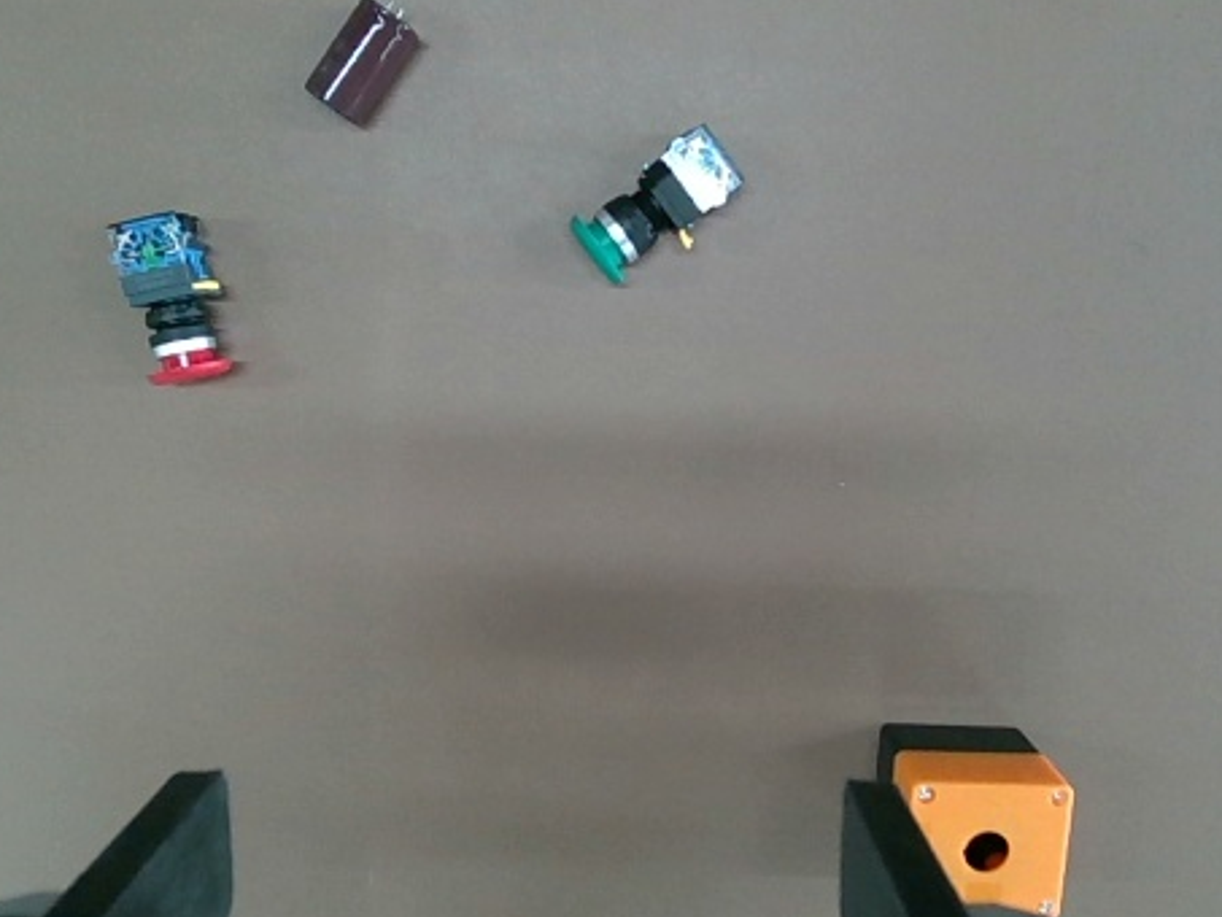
Estimate the actual length of the purple cylinder seen at (376, 41). Measure in cm. Just the number.
5.4
Can I get the width of the purple cylinder seen at (376, 41) in cm? Just the number.
3.2
